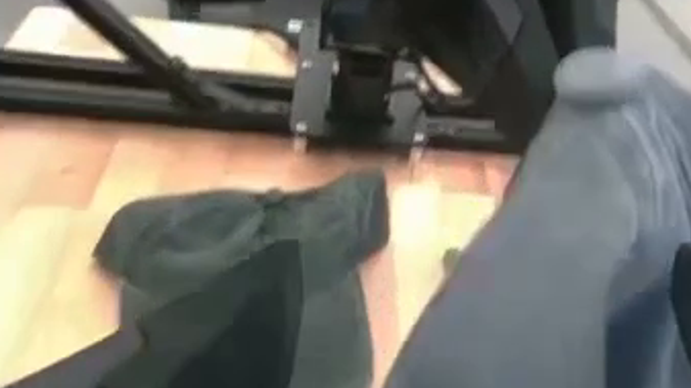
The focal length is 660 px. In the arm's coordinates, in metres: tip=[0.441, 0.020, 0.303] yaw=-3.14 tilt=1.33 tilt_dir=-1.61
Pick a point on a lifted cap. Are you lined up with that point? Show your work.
Lifted cap: pixel (593, 272)
Where the gripper would land if lowered vertically: (494, 283)
Error right in the picture ≈ 0.014 m
Error up in the picture ≈ -0.001 m
Picture right, in the arm's axes = (cos(yaw), sin(yaw)) = (cos(-3.14), sin(-3.14)) = (-1.000, -0.002)
Picture up, in the arm's axes = (-sin(yaw), cos(yaw)) = (0.002, -1.000)
Move = error right × picture right + error up × picture up = 0.014 × (-1.000, -0.002) + (-0.001) × (0.002, -1.000) = (-0.014, 0.001) m
Goal = tip + move = (0.441, 0.020) + (-0.014, 0.001) = (0.427, 0.021) m
Length of the move = √((-0.014)² + 0.001²) = 0.014 m
Lined up (within 0.02 m)? 0.014 < 0.02, so yes
